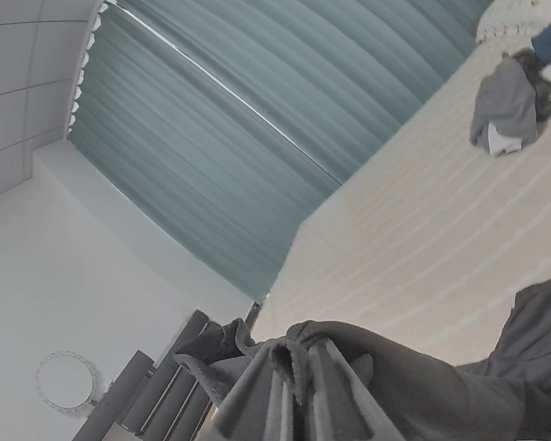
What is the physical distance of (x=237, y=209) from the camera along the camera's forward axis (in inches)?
90.70

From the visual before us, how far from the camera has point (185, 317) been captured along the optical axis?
8.435 feet

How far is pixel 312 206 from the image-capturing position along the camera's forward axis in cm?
206.7

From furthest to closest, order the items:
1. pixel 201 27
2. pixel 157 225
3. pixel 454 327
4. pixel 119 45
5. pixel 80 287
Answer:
pixel 157 225 > pixel 80 287 > pixel 119 45 > pixel 201 27 > pixel 454 327

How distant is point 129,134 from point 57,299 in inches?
65.24

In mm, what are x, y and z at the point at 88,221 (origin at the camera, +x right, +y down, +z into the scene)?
(-1870, 32, 2373)

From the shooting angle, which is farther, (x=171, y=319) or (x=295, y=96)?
(x=171, y=319)

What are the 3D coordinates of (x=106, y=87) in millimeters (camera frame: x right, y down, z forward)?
(-1593, -1208, 2075)

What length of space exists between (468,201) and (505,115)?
203 mm

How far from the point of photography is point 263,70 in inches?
64.69

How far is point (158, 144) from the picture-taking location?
7.272 ft

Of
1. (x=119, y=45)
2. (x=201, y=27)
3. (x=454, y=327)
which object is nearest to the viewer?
(x=454, y=327)

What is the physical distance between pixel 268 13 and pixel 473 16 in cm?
130.4

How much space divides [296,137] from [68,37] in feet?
7.193

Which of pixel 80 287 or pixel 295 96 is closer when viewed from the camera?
pixel 295 96

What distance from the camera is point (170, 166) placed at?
90.27 inches

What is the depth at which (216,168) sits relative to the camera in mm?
2154

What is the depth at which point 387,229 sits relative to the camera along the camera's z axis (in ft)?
2.448

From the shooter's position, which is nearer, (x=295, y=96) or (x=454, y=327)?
(x=454, y=327)

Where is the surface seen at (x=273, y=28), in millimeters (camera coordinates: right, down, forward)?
(-27, -1235, 1479)

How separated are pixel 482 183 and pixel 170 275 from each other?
2617 mm

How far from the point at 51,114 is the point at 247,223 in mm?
2329

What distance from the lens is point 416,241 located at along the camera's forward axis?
22.72 inches
